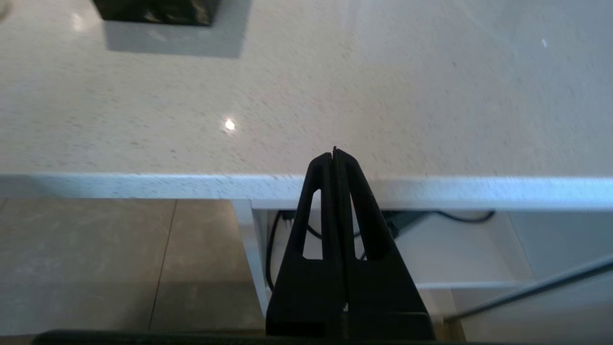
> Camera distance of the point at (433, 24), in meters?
Approximately 0.368 m.
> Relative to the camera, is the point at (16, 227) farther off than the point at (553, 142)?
Yes.
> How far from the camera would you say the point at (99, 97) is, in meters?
Approximately 0.265 m.
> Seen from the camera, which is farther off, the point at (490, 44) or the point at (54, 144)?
The point at (490, 44).
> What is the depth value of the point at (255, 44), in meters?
Approximately 0.320 m.
